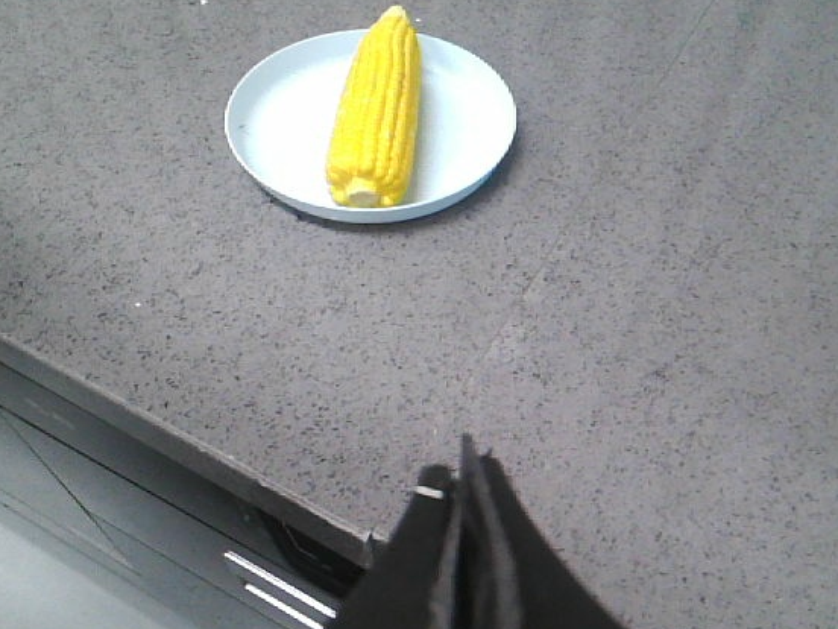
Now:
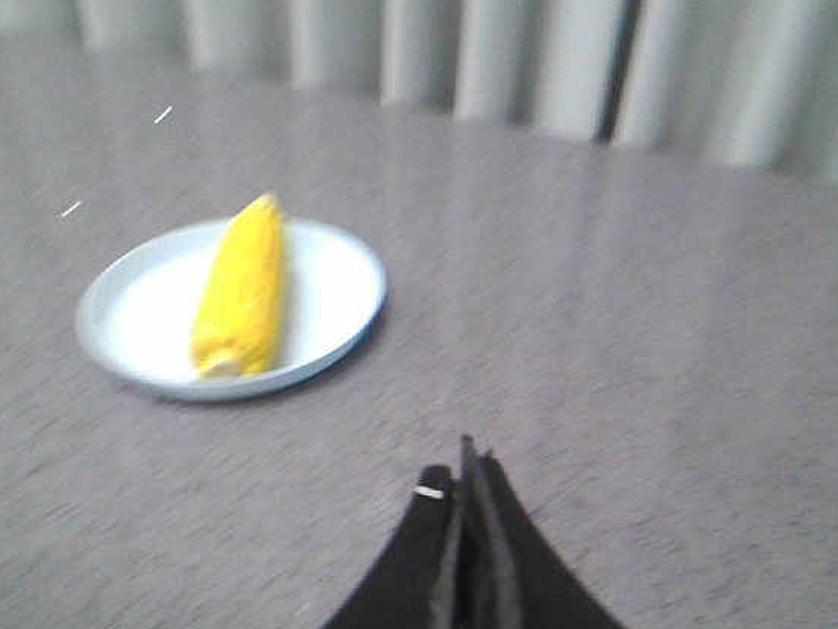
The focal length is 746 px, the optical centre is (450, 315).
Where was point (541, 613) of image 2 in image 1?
on the gripper
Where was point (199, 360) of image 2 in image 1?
[335, 188]
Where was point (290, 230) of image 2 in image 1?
[423, 47]
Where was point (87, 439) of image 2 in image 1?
[237, 250]
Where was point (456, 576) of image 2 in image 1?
on the gripper
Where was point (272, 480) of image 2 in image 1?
[407, 309]
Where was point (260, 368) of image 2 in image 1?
[393, 200]
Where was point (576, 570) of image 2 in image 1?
[693, 430]
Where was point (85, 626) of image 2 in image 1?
[246, 423]
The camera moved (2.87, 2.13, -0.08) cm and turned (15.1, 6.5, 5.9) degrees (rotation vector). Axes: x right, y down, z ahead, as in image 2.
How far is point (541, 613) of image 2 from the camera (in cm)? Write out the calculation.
Match in image 1: it moves with the camera, so can't triangulate
Depth by eye ≈ 7.3 cm
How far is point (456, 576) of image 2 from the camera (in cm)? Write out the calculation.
Match in image 1: it moves with the camera, so can't triangulate
Depth by eye ≈ 8.4 cm
